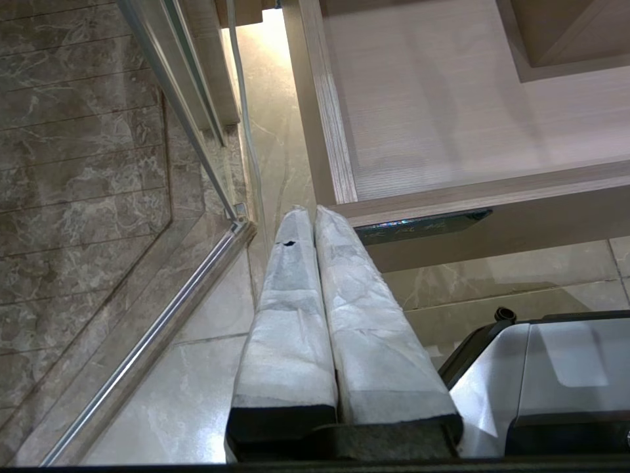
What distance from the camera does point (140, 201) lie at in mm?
655

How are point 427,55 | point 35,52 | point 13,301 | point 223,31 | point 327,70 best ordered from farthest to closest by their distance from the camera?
point 35,52 → point 13,301 → point 223,31 → point 427,55 → point 327,70

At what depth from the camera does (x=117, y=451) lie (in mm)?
573

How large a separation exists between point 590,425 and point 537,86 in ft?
1.10

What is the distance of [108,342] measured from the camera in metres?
0.59

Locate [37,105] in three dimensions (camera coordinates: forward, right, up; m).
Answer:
(0.692, -0.480, 0.226)

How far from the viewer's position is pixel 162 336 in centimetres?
59.6

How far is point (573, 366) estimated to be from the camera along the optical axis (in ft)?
1.37

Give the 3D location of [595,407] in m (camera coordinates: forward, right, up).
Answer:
(0.410, 0.251, -0.155)

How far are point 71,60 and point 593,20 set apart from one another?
75.4 cm

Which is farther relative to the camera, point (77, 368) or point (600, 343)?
point (77, 368)

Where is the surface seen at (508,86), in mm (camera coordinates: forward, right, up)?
(474, 201, 158)

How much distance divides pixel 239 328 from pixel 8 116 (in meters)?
0.54

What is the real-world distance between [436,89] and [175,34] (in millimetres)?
276

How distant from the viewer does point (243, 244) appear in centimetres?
65.8

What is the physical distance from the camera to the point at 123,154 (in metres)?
0.68

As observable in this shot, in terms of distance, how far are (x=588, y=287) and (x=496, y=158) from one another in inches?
13.77

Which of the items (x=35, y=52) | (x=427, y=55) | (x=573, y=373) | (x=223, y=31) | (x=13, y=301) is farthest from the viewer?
(x=35, y=52)

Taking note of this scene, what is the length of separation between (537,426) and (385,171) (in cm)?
27.4

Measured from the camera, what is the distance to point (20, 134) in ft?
2.22

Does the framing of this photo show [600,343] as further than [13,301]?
No

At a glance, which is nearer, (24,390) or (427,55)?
(427,55)

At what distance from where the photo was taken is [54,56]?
718 mm
